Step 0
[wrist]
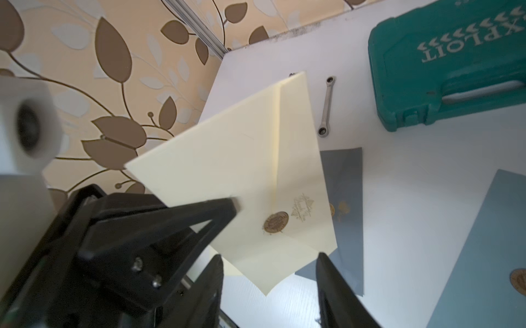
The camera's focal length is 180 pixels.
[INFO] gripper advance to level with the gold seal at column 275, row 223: 7.2 centimeters
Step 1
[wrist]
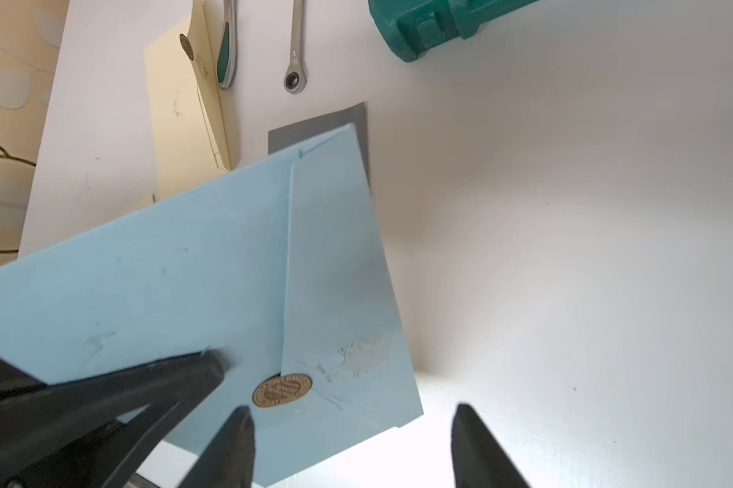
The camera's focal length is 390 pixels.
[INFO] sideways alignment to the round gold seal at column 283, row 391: 3.1 centimeters left
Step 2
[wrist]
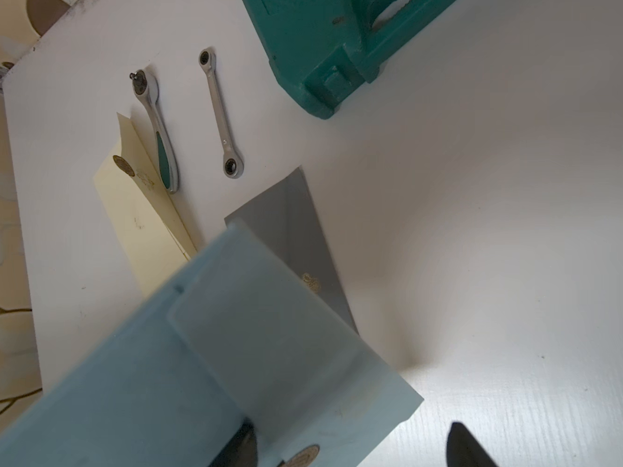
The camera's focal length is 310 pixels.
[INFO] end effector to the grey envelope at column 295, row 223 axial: 23.6 centimeters
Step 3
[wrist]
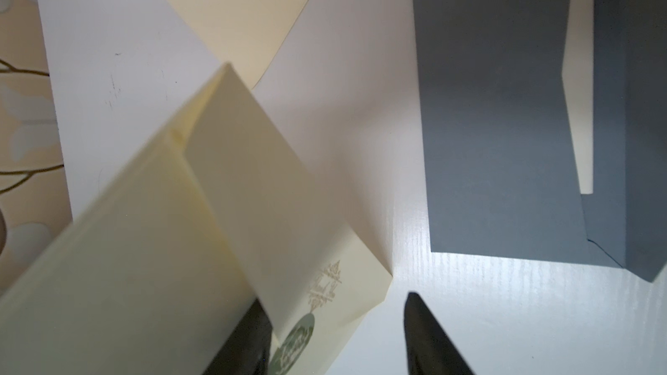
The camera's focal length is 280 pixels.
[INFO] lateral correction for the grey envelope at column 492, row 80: 10.2 centimeters right
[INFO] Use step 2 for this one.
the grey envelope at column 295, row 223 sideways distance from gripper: 5.5 centimeters left
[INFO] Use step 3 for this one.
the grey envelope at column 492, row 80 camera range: 18.4 centimeters
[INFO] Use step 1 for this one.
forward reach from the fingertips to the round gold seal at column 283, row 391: 6.7 centimeters
